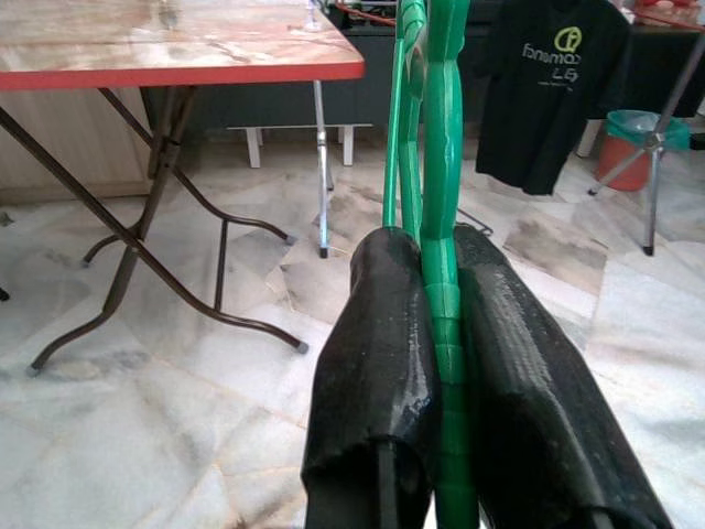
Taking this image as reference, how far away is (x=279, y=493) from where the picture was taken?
79.7 centimetres

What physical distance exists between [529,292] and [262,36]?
0.635m

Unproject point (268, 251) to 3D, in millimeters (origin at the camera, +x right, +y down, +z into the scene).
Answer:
(-258, -29, 1366)

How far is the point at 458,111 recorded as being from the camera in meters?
0.076

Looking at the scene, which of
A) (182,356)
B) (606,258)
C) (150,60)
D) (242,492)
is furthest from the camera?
(606,258)

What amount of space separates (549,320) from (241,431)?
36.26 inches

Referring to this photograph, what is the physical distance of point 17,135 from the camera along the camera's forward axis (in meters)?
0.688

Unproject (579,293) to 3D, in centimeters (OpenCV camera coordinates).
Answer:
(64.9, 9.2, 125.6)

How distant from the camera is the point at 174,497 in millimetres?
786

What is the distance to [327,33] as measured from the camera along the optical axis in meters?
0.625

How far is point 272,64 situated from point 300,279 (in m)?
0.821

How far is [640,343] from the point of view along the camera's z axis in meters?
1.113

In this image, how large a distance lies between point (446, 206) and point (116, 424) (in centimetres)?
100.0

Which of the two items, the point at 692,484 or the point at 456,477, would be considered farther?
the point at 692,484

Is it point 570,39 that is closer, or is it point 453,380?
point 453,380

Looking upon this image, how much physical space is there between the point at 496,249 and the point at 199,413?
37.43 inches

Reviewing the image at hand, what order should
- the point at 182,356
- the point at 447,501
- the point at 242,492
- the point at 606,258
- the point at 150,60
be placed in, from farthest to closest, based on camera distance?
the point at 606,258 → the point at 182,356 → the point at 242,492 → the point at 150,60 → the point at 447,501

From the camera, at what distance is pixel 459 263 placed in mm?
78

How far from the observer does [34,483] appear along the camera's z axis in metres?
0.794

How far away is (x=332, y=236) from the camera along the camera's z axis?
4.750 feet

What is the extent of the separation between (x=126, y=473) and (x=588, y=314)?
1145 millimetres

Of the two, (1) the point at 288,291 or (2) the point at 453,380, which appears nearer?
(2) the point at 453,380

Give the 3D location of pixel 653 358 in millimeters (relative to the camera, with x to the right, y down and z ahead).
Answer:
(737, 237, 1076)
